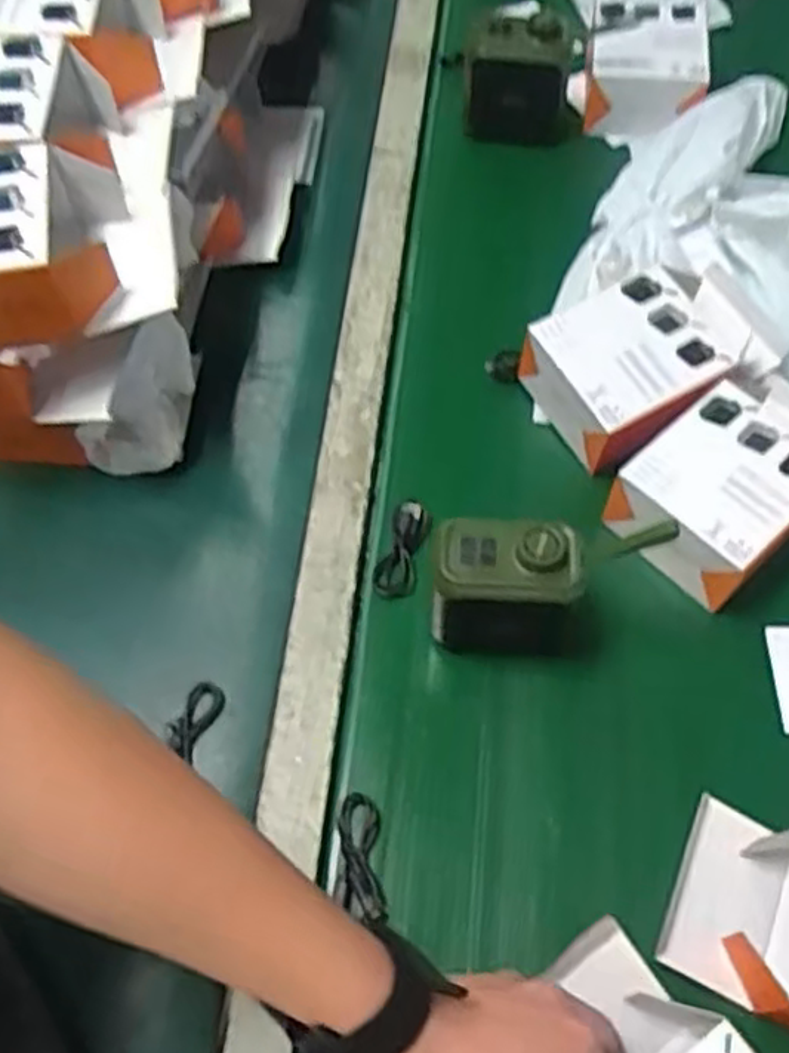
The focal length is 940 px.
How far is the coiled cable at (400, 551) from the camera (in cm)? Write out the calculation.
Edges: (417, 502), (385, 599)
Physical size ≈ 6.9 cm
Size in pixels = √((417 − 385)² + (599 − 502)²) = 102 px
Distance from the camera = focal length × physical size ÷ size in pixels = 940 × 6.9 ÷ 102 = 63.6 cm
